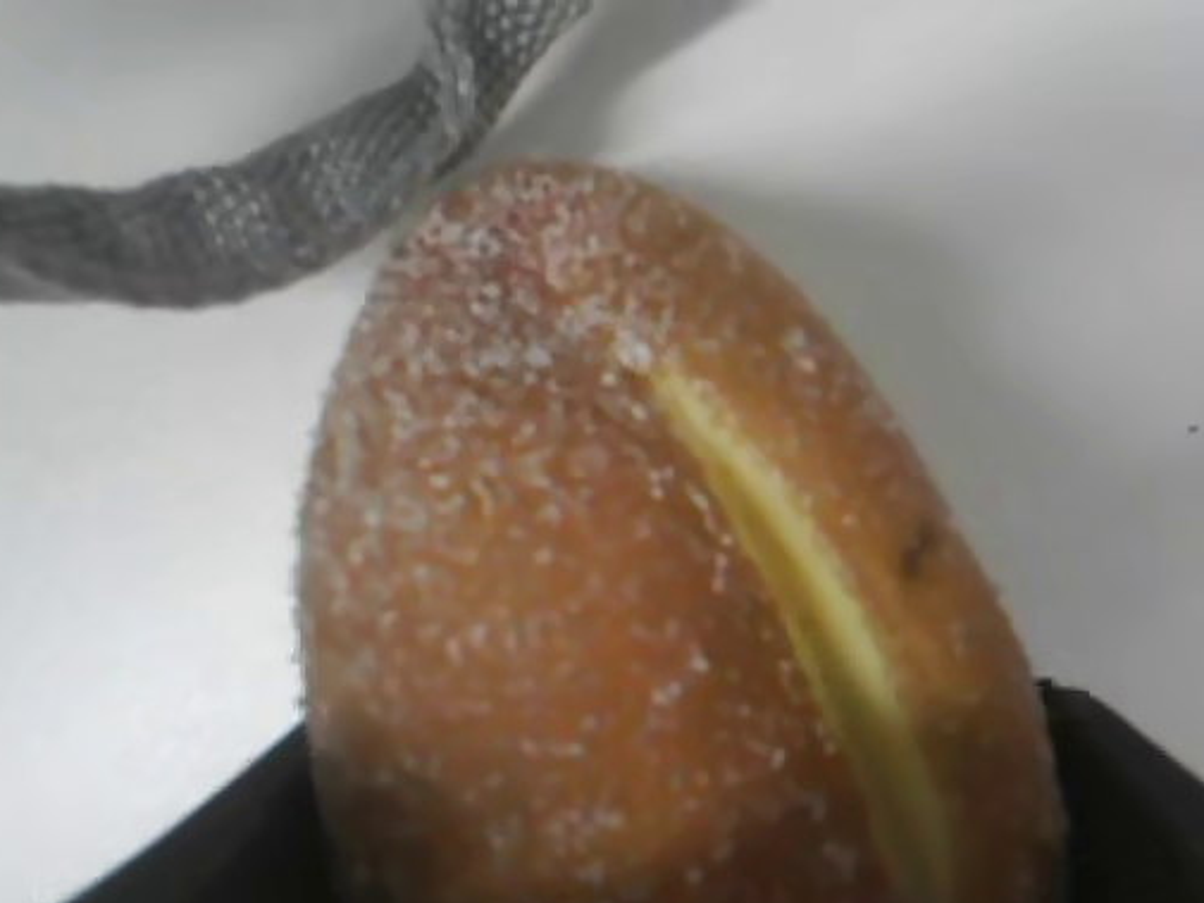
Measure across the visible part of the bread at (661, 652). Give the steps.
Physical span ≈ 5.9 cm
Edges: (303, 652), (1021, 652)
Span in pixels = 1021 − 303 = 718 px
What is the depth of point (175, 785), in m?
0.157
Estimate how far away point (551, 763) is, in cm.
8.7
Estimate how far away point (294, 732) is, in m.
0.107
